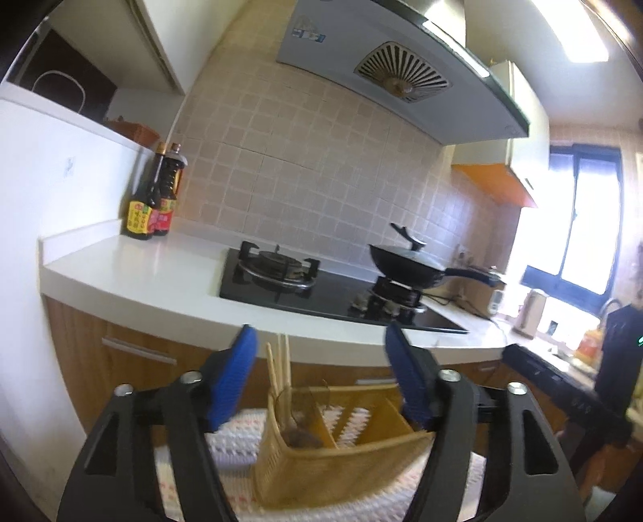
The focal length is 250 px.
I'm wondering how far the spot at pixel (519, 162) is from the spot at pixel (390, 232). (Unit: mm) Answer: A straight line from the spot at pixel (390, 232) to the spot at pixel (519, 162) would be 738 mm long.
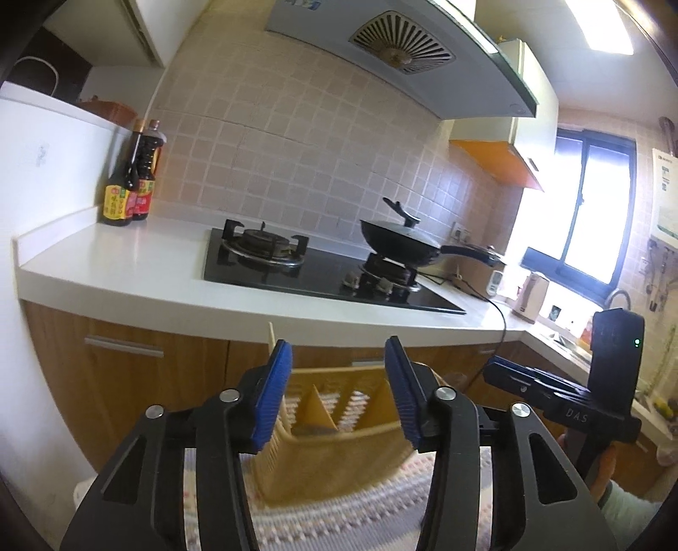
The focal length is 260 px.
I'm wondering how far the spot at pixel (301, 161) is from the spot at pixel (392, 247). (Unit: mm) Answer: A straight line from the spot at pixel (392, 247) to the spot at pixel (301, 161) would be 451 mm long.
